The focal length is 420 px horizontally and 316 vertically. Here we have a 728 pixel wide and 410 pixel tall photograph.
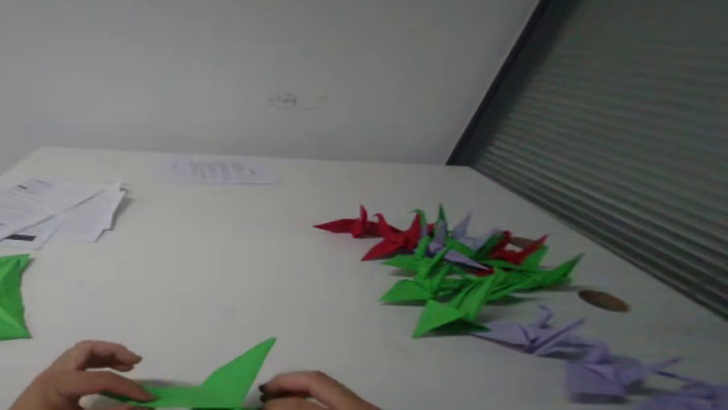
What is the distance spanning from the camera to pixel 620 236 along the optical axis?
0.986 meters

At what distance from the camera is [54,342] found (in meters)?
0.354

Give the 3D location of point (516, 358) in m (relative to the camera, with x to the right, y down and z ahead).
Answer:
(0.161, 0.234, 0.558)

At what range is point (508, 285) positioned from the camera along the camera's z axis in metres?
0.658

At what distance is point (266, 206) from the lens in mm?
794

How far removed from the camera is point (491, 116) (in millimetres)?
1311

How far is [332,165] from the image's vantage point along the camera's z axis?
114.0cm

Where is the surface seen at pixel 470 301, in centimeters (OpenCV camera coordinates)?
(11.8, 15.6, 58.0)

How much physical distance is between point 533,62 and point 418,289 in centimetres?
87.7

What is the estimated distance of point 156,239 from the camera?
0.596m

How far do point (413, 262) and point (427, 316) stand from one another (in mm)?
148

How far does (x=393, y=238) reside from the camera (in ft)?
2.411

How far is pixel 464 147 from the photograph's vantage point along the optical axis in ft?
4.399

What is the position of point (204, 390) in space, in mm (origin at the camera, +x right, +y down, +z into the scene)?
(-122, 205, 311)
